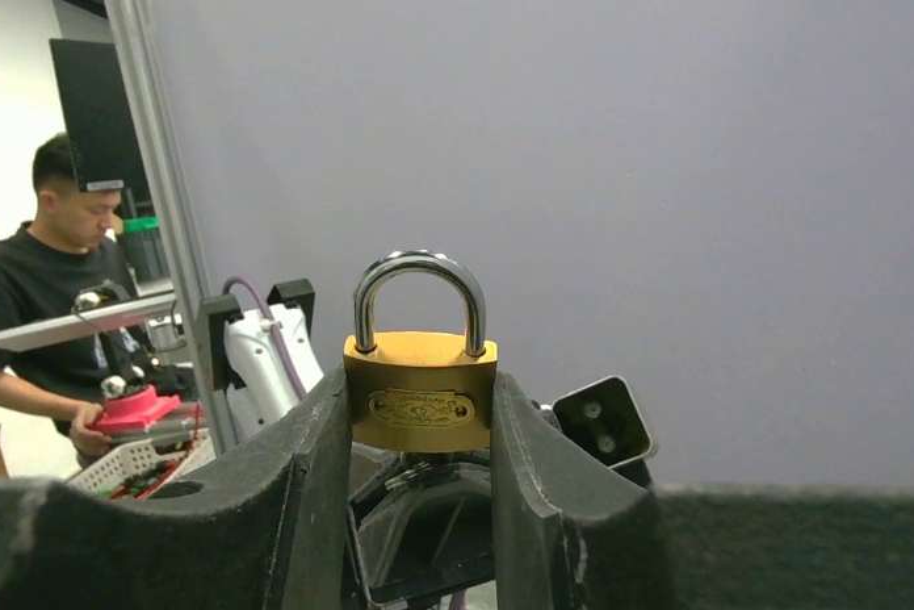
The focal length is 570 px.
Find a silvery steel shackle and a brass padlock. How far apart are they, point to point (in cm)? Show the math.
Silvery steel shackle: at (407, 262), depth: about 12.2 cm
Brass padlock: at (419, 374), depth: about 12.9 cm
Difference across the image: about 2.5 cm
Depth difference = 12.9 - 12.2 = 0.7 cm
Distance = sqrt(difference across the image^2 + depth difference^2) = sqrt(2.5^2 + 0.7^2) = 2.6 cm
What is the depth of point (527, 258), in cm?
69.1
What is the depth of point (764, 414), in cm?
69.3
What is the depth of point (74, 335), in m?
0.94
